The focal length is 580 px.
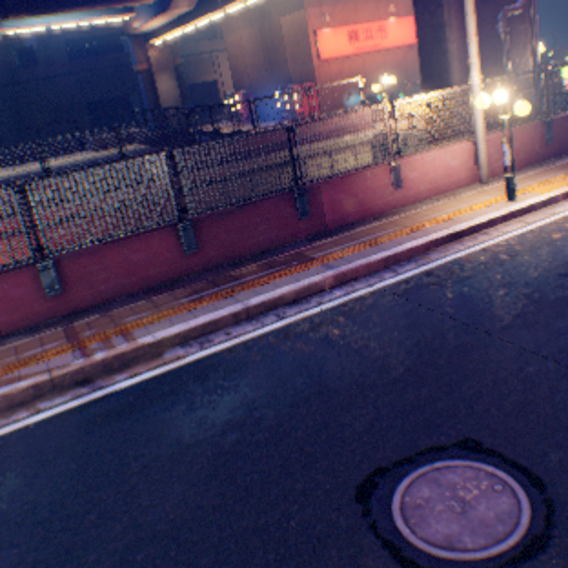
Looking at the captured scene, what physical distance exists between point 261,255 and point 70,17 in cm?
2907

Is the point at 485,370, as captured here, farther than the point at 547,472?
Yes

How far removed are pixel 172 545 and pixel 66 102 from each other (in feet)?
163

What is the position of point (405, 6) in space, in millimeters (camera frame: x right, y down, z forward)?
(7044, -16165, 32131)

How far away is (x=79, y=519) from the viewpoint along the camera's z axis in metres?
5.44

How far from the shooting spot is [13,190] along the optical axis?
8.74 metres

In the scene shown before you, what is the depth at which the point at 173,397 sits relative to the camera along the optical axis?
7105mm

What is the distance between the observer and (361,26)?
3103cm

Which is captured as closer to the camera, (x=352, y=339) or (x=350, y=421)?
(x=350, y=421)

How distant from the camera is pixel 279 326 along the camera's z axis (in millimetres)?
8394

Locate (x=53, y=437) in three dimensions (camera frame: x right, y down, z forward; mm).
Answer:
(-2551, 1673, 6797)

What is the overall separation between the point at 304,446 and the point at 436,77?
11702mm

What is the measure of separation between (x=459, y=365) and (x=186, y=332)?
384cm

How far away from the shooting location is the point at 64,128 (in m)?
48.6

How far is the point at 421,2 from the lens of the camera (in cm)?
1399

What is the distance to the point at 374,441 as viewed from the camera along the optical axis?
5622mm

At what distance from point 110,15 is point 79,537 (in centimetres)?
3480

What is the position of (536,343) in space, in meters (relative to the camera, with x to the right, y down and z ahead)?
(2.91, 0.65, 6.67)

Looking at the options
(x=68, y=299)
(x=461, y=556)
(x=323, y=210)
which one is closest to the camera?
(x=461, y=556)

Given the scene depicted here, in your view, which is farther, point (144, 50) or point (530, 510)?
point (144, 50)

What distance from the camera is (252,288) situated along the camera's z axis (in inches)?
371

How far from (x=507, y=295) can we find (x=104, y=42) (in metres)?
49.3

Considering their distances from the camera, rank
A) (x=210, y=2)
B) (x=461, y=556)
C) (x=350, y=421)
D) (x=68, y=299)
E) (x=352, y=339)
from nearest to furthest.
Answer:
(x=461, y=556)
(x=350, y=421)
(x=352, y=339)
(x=68, y=299)
(x=210, y=2)
